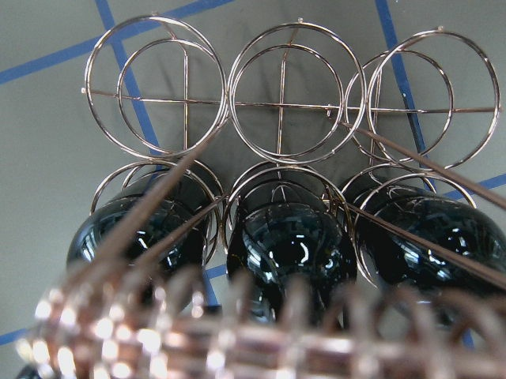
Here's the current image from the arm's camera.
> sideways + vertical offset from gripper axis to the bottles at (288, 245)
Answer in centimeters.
right by 0.5, up by 2.7
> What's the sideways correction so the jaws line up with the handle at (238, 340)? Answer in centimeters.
left by 1.7
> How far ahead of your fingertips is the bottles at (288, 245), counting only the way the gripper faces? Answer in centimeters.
2.7
